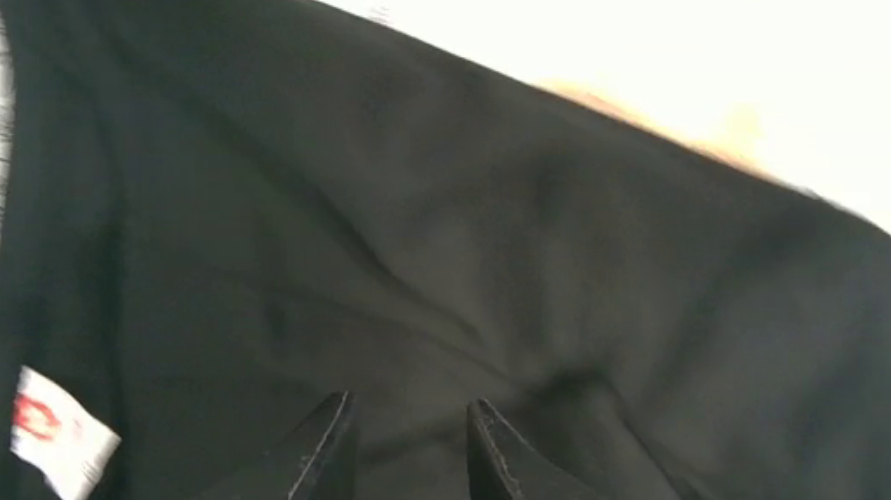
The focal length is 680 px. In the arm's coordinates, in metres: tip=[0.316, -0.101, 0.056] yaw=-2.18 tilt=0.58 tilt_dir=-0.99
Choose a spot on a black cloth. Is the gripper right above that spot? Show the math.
Black cloth: at (278, 203)
Spot straight below the gripper: (375, 348)
Offset right in the image: about -0.024 m
Offset up in the image: about 0.039 m
Image right, in the arm's axes = (cos(yaw), sin(yaw)) = (cos(-2.18), sin(-2.18)) = (-0.572, -0.820)
Image up, in the arm's axes = (-sin(yaw), cos(yaw)) = (0.820, -0.572)
Move = offset right * image right + offset up * image up = -0.024 * (-0.572, -0.820) + 0.039 * (0.820, -0.572) = (0.046, -0.003) m
Target = tip + move = (0.316, -0.101) + (0.046, -0.003) = (0.362, -0.104) m
Distance to move = sqrt(0.046^2 + (-0.003)^2) = 0.046 m
Lined up (within 0.02 m)? 0.046 >= 0.02, so no
